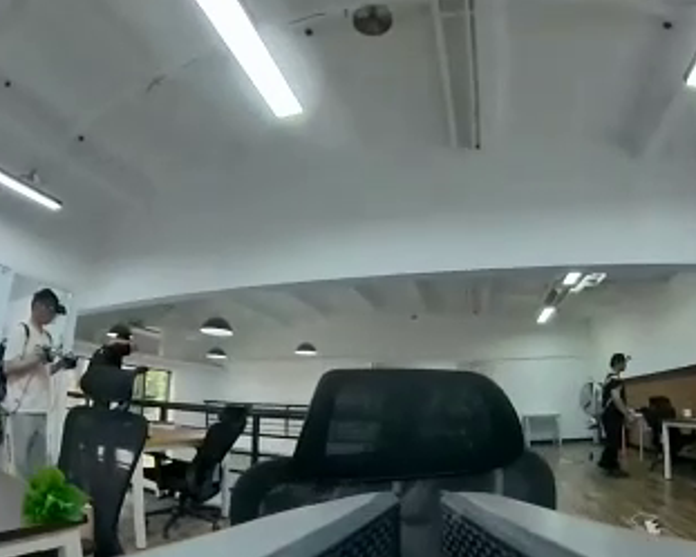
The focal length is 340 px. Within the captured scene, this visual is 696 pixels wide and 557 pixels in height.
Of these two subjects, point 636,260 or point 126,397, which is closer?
point 126,397

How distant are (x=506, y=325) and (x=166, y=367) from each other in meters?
5.82

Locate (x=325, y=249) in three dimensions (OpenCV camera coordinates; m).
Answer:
(-0.207, -0.267, 3.163)

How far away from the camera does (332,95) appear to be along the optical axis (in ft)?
9.39

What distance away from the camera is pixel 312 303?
226.46 inches

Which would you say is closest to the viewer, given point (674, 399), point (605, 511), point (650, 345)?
point (605, 511)

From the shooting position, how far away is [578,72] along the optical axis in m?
2.02

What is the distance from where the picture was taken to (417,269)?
9.071 ft

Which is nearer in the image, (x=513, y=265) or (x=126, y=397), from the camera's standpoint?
(x=126, y=397)

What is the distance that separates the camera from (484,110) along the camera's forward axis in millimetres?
2529

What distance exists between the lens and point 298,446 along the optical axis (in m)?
0.43

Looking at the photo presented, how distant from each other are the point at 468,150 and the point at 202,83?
2.46 meters

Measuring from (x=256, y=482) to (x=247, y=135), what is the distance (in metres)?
3.57

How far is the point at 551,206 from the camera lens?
8.258 feet

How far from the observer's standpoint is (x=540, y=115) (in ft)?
8.14

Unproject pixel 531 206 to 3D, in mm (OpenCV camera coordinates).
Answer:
(1520, -654, 2585)

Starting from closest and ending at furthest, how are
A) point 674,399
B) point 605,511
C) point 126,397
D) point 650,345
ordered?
point 126,397 → point 605,511 → point 674,399 → point 650,345

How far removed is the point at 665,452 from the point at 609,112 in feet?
12.29

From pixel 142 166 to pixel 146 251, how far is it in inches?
40.12

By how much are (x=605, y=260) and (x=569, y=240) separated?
1.104ft

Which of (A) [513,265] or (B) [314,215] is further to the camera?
(B) [314,215]

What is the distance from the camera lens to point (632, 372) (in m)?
4.09

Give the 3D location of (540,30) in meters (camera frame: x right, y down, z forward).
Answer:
(1.193, -1.764, 1.839)
